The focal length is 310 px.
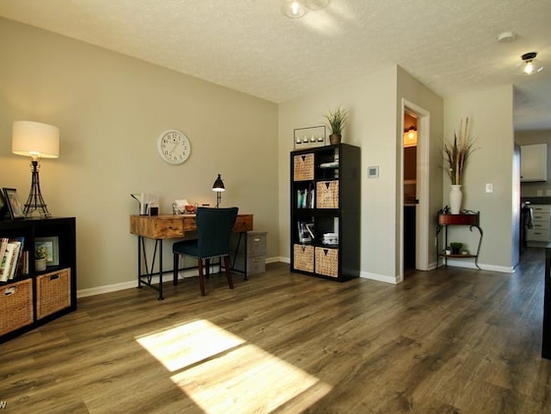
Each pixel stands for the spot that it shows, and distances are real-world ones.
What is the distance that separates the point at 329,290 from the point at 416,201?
206 centimetres

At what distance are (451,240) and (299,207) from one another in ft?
8.02

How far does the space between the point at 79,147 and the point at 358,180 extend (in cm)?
313

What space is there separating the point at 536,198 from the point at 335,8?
6.56 m

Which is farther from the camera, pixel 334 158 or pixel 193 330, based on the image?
pixel 334 158

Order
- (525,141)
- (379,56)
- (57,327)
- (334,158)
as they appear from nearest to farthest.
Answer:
(57,327), (379,56), (334,158), (525,141)

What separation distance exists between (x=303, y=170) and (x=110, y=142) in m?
2.31

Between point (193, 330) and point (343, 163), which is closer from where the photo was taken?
point (193, 330)

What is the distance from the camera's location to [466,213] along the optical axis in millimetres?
4442

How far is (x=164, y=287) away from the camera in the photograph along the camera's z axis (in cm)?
339

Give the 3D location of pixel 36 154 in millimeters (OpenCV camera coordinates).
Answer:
(-1937, -423, 2428)

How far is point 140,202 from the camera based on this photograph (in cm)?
320

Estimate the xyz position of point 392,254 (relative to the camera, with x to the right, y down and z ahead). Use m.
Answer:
(1.36, 0.55, 3.62)

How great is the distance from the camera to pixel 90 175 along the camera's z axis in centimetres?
303

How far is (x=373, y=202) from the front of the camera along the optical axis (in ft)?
12.5

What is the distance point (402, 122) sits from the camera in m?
3.69

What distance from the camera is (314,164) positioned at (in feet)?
13.1

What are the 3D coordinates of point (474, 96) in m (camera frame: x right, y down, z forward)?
(2.85, -1.58, 4.48)

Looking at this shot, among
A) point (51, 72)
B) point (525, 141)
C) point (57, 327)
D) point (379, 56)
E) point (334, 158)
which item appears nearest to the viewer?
point (57, 327)

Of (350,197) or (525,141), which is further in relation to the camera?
(525,141)

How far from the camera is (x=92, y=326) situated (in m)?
2.29

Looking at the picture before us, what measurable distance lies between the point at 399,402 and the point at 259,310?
56.0 inches

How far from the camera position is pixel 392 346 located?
2.04 m
